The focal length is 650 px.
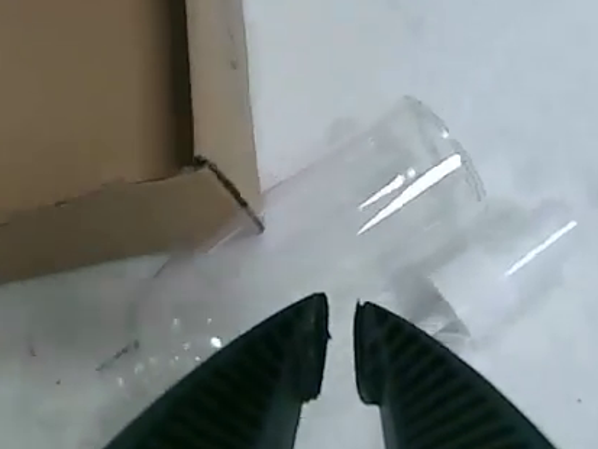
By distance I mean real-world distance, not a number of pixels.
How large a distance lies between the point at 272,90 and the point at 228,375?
147 millimetres

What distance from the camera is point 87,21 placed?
26.1 centimetres

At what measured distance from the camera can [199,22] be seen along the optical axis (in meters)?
0.18

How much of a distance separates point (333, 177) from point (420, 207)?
0.03 meters

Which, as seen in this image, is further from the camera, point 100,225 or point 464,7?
point 464,7

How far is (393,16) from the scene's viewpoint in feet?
0.79

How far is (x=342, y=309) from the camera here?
0.674 ft

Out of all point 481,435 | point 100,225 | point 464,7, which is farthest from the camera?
point 464,7

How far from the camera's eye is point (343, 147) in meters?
0.23

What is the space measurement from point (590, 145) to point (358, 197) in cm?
8.0

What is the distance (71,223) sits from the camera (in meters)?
0.19

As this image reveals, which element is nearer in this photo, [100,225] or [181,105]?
[100,225]

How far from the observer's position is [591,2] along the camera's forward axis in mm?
229

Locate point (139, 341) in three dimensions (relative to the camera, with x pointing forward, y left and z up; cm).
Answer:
(21.3, 5.0, -3.7)

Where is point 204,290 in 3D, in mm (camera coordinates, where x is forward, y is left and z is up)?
(215, 30, -21)

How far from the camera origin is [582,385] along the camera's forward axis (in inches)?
7.28

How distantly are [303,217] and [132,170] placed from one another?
6.4cm

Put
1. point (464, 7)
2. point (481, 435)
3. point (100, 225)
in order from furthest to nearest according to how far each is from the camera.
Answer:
point (464, 7), point (100, 225), point (481, 435)

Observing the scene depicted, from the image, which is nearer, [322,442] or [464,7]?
[322,442]

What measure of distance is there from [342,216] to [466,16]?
90mm

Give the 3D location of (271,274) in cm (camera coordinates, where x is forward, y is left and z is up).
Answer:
(21.3, 0.9, -1.6)

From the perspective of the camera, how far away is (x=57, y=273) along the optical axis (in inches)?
8.92
